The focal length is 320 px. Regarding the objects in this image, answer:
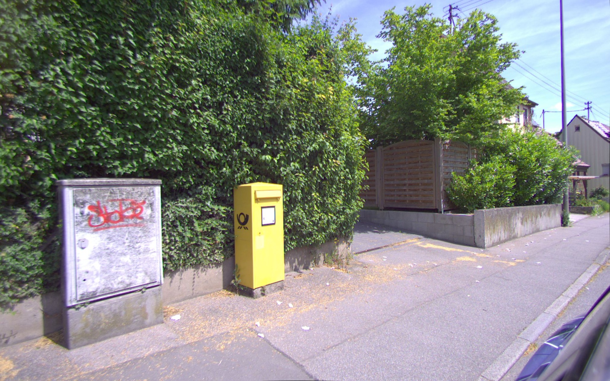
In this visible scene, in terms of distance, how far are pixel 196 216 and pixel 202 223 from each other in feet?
0.38

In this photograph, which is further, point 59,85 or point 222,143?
point 222,143

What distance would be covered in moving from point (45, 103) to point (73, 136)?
306 millimetres

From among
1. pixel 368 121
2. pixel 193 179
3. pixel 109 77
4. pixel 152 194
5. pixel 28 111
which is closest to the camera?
pixel 28 111

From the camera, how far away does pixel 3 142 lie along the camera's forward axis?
2569 mm

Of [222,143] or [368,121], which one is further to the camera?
[368,121]

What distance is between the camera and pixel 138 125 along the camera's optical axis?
3.04 metres

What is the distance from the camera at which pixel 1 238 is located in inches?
98.8

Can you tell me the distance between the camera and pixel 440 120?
343 inches

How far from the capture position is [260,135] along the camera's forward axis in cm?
409

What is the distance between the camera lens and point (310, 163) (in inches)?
190

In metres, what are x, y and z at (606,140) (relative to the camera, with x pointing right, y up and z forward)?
(30.34, 4.43, 31.28)

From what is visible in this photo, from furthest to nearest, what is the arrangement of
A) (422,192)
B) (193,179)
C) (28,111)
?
(422,192) → (193,179) → (28,111)

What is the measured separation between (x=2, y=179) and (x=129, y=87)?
120cm

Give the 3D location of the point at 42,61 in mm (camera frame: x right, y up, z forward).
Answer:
(-2069, 967, 2523)

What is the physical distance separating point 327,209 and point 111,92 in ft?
10.8

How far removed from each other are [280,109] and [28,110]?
2.52 meters

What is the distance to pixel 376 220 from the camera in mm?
10143

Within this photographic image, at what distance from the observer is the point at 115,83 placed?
287 cm

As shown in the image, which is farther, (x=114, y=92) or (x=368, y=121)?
(x=368, y=121)

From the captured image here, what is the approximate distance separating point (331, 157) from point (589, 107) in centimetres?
4218

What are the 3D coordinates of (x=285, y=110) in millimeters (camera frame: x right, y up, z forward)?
(-210, 1024, 4363)

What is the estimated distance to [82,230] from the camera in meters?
2.55
